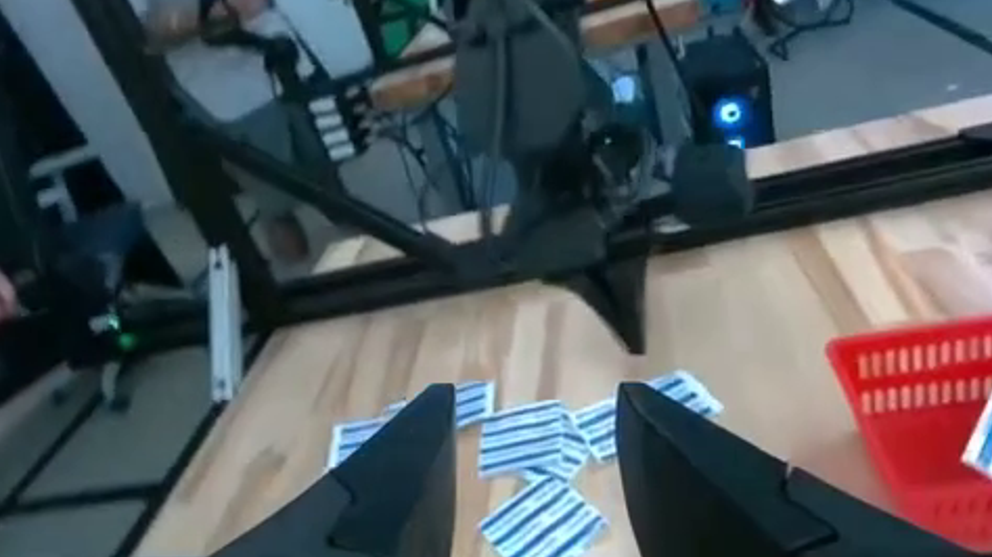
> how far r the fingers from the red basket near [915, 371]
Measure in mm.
360 mm.
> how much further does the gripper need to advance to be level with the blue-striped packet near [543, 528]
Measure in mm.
241 mm.
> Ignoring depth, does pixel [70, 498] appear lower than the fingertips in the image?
Yes.
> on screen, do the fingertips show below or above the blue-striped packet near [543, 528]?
Above.
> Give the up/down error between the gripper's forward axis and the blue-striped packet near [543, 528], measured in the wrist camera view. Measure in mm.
Down by 216 mm.
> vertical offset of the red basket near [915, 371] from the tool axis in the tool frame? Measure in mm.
Down by 115 mm.
